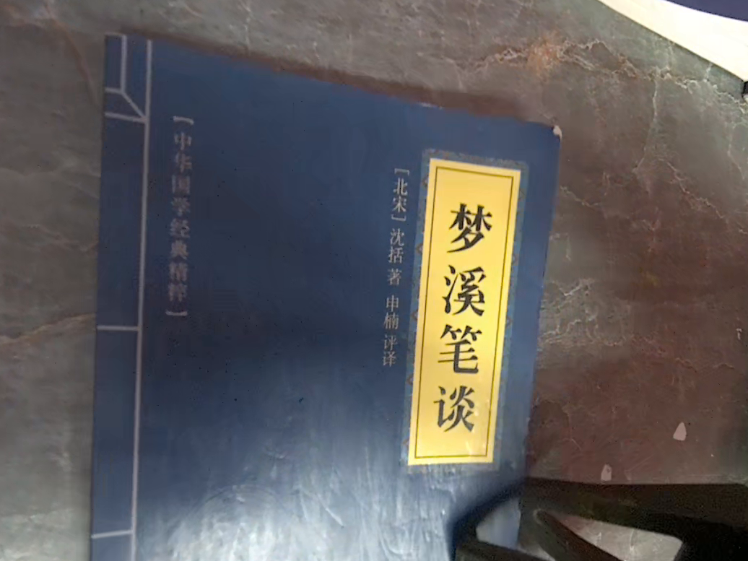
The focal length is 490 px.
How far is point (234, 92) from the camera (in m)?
0.14
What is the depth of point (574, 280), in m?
0.20
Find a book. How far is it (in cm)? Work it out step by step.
Pixel: (323, 225)
Edges: (95, 389), (524, 433)
Apparent size = sqrt((524 - 95)**2 + (433 - 389)**2) = 431 px
Actual size ~ 13.7 cm
Distance = focal length * actual size / apparent size = 490 * 13.7 / 431 = 15.6 cm
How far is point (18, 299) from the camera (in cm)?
12.1
